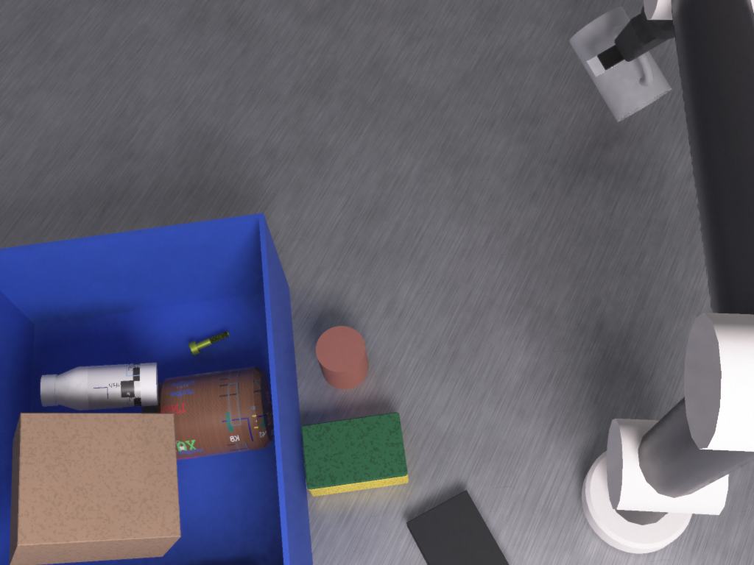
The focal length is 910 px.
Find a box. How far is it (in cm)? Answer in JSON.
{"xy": [93, 487], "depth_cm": 77.9}
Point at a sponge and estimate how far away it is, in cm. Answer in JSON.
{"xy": [354, 454], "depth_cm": 91.4}
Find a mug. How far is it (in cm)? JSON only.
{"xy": [624, 77], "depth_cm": 102.2}
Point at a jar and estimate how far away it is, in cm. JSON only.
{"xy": [217, 411], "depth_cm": 89.3}
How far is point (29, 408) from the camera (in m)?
0.993
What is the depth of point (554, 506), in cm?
91.7
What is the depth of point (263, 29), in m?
1.213
